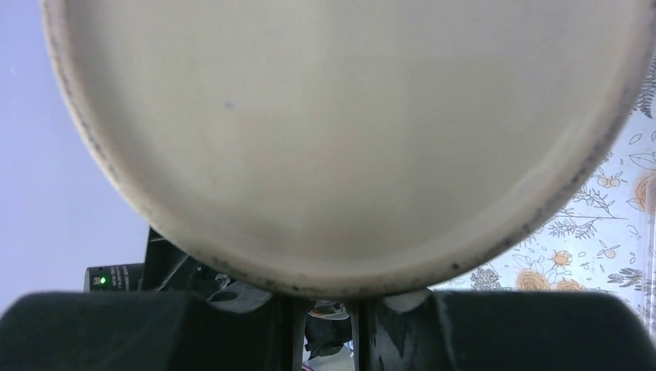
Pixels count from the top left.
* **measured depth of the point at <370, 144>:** 3 inches
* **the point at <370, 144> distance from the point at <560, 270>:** 17 inches
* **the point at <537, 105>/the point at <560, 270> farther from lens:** The point at <560, 270>
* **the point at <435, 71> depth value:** 3 inches
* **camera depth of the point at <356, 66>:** 3 inches
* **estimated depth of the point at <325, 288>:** 3 inches
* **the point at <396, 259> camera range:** 3 inches
